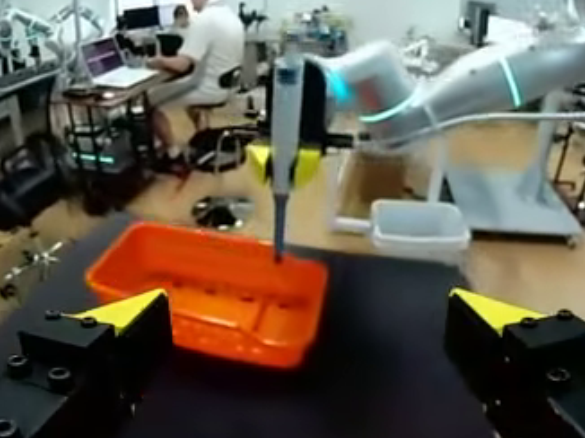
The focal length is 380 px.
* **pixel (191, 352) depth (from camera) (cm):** 46.3
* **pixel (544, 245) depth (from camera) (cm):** 182.8
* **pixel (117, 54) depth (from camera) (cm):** 202.9
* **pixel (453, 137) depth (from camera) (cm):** 324.2
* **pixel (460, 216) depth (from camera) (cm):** 162.4
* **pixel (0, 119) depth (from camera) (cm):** 353.2
